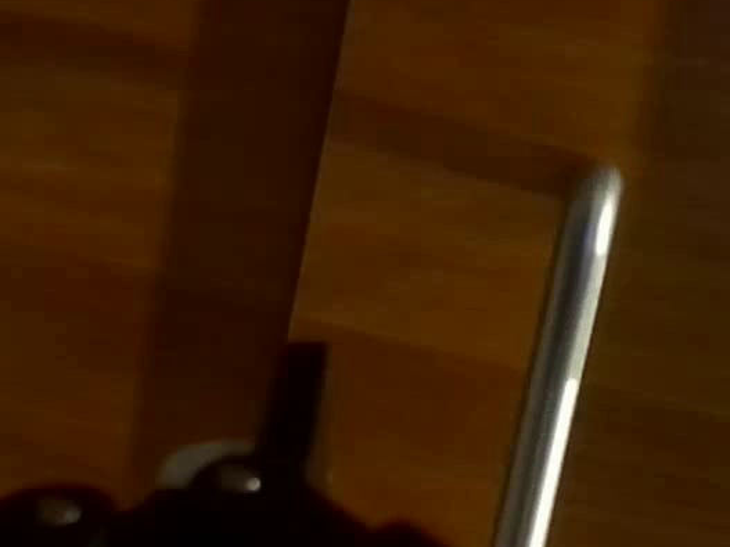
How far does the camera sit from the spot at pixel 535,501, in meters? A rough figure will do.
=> 0.18
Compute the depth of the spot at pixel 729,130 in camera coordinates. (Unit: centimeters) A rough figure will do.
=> 19
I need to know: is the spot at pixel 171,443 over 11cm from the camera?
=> yes
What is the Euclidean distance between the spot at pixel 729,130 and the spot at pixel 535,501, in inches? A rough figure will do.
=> 3
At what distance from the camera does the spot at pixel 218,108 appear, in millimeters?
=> 215
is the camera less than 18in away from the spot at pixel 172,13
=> yes
